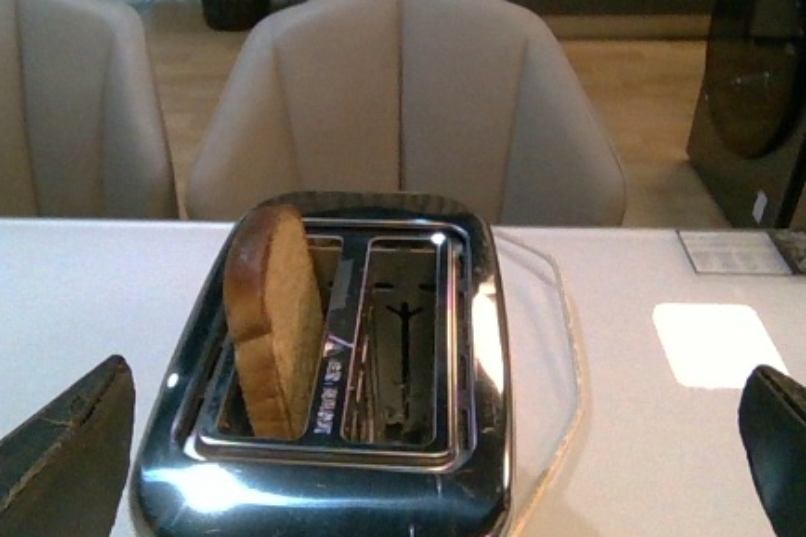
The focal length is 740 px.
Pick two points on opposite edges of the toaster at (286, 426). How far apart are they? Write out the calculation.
Physical size ≈ 15.2 cm
Edges: (147, 426), (511, 426)
Size in pixels = 511 − 147 = 364 px
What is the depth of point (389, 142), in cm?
93.3
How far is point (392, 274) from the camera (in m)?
0.421
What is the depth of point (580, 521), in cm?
47.8
